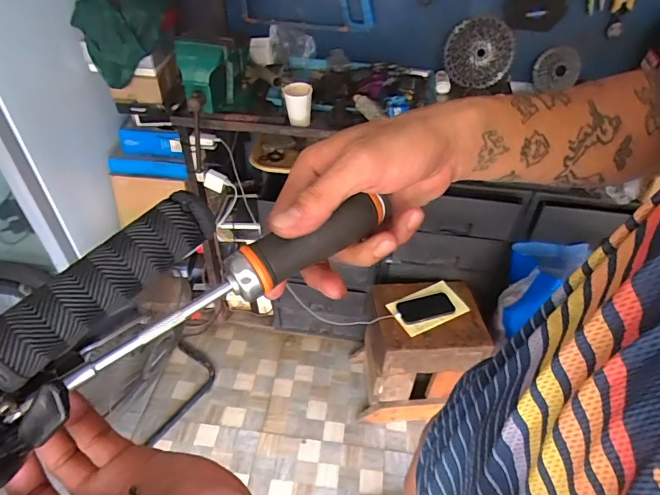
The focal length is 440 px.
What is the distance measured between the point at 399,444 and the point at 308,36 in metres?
1.304

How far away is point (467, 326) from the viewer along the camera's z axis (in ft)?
4.224

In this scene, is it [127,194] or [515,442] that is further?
[127,194]

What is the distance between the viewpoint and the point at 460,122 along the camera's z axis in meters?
0.279

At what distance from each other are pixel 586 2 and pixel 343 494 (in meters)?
1.517

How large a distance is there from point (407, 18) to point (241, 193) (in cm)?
76.6

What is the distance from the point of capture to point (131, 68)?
1.218 metres

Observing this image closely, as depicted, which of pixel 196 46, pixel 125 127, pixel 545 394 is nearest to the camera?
pixel 545 394

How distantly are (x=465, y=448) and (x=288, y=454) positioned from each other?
1126 millimetres

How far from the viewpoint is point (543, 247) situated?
4.186 ft

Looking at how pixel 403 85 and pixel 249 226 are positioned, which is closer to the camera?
pixel 403 85

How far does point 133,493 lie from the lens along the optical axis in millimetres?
234

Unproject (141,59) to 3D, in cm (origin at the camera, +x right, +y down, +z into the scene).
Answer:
(-51.2, -51.1, 120.2)

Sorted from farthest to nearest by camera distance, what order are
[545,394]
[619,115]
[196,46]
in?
[196,46], [619,115], [545,394]

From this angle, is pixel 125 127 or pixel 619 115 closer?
pixel 619 115

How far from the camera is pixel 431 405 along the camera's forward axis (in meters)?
1.438

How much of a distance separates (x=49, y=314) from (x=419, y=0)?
131.2 centimetres

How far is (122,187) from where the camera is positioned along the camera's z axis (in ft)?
4.804

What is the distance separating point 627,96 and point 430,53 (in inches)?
41.52

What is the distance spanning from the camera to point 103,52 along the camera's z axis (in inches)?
46.28

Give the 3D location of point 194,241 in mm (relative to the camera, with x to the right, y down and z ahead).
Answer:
(-77, -3, 251)

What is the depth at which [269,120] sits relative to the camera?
1.112m

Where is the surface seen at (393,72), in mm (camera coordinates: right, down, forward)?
(182, -499, 1265)
